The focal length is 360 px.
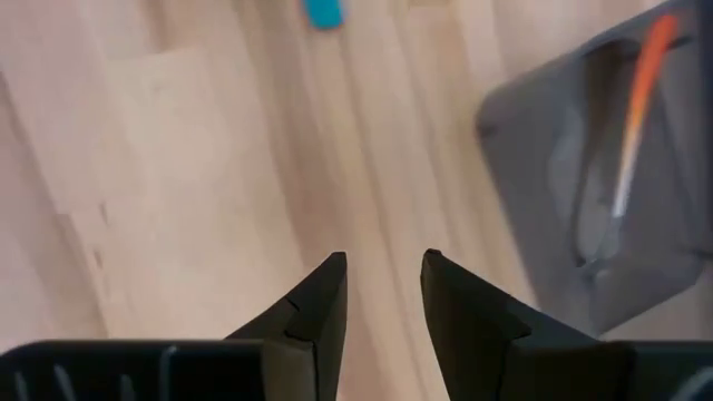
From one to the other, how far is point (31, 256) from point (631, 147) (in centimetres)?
34.6

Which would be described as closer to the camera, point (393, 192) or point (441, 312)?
point (441, 312)

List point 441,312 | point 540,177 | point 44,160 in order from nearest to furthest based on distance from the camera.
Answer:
point 441,312 → point 44,160 → point 540,177

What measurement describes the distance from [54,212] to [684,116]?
0.367m

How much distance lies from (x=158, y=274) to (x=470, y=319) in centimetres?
17.6

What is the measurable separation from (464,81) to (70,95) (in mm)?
203

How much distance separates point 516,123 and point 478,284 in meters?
0.159

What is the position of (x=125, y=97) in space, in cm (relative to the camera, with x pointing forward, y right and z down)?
(17.9, -11.4, -5.3)

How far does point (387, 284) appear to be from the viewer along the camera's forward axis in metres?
0.214

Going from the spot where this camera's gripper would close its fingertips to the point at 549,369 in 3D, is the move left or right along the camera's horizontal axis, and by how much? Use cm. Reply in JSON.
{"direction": "right", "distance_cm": 1.6}

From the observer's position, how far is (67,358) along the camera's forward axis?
0.034 meters

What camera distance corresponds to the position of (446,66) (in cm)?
20.1

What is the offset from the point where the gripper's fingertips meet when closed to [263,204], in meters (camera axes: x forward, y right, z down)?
(0.087, -0.060, -0.018)

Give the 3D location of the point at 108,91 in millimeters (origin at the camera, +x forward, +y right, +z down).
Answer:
(177, -122, -55)

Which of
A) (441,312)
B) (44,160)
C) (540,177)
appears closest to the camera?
(441,312)

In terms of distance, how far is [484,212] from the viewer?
217 millimetres

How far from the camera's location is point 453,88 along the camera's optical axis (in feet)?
0.667

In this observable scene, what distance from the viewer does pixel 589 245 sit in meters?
0.229

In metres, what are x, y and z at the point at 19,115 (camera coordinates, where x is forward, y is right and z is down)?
(0.173, -0.162, -0.042)

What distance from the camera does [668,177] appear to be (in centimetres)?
23.1

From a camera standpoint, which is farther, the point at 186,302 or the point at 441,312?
the point at 186,302

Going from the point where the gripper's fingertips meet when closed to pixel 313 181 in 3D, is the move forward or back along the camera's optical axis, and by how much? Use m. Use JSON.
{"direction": "forward", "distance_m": 0.089}

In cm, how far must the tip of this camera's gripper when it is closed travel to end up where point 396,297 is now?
11.4

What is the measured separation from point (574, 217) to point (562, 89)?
0.259 feet

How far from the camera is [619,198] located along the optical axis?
228 millimetres

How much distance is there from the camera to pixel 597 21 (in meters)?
0.211

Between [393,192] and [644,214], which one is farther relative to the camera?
[644,214]
